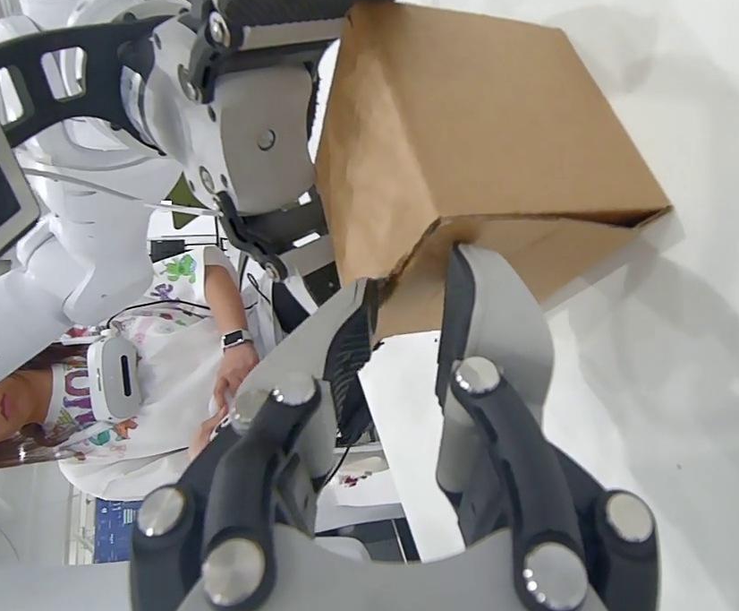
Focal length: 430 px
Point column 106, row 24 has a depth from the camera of 0.171 meters.
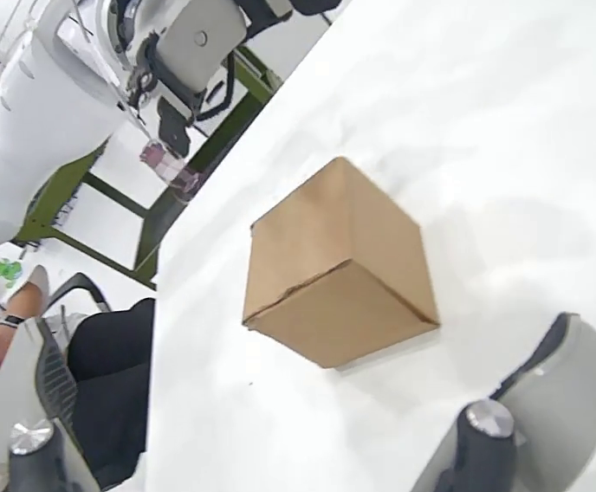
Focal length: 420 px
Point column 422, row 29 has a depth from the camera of 0.398 meters.
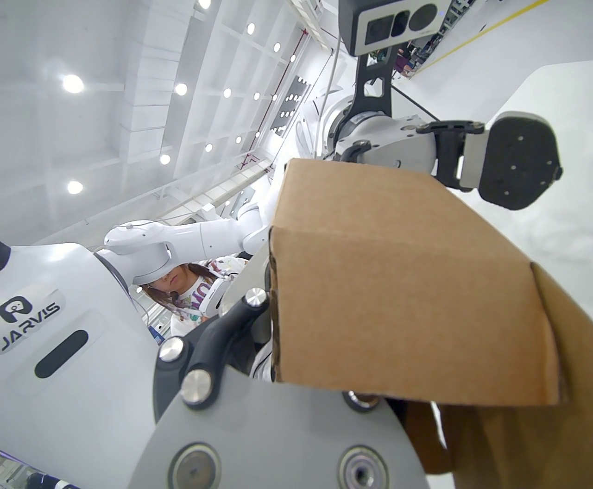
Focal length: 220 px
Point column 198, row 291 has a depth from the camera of 0.851 meters.
